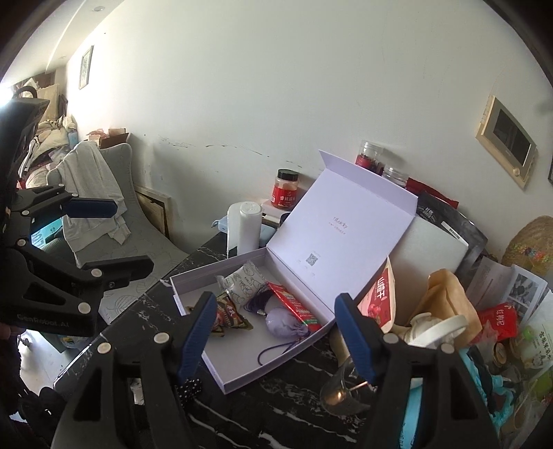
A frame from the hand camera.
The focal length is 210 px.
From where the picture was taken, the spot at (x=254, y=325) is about 36.9 cm away.
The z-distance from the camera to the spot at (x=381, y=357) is 6.6 cm.
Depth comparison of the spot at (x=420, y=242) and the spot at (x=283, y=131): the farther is the spot at (x=283, y=131).
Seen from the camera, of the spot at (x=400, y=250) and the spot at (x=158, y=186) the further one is the spot at (x=158, y=186).
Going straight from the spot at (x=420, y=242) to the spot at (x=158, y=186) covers 105.2 cm.
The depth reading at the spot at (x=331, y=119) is 48.7 cm.
